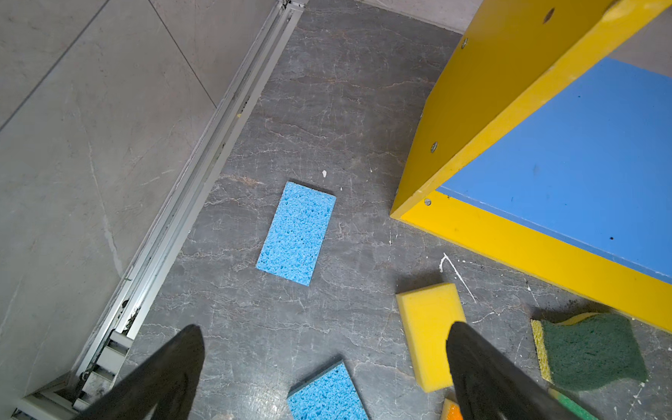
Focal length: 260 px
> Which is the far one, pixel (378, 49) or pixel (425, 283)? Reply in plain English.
Measured from the camera, the farther of pixel (378, 49) and pixel (425, 283) is pixel (378, 49).
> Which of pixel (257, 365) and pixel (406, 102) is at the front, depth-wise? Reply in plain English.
Checking pixel (257, 365) against pixel (406, 102), the one with less depth is pixel (257, 365).
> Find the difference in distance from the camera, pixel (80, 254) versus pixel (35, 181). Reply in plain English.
Pixel (80, 254) is farther from the camera than pixel (35, 181) by 7.4 centimeters.
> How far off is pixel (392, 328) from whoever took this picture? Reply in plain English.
The image puts pixel (392, 328) at a depth of 34.2 centimeters.
